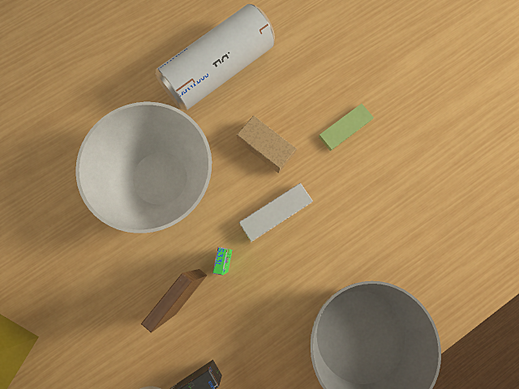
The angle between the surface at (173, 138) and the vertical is 34°.
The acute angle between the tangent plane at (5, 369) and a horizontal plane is 90°.
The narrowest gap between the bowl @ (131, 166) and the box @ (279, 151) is 0.044 m.
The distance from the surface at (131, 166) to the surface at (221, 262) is 0.160 m.
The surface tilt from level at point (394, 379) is 73°.
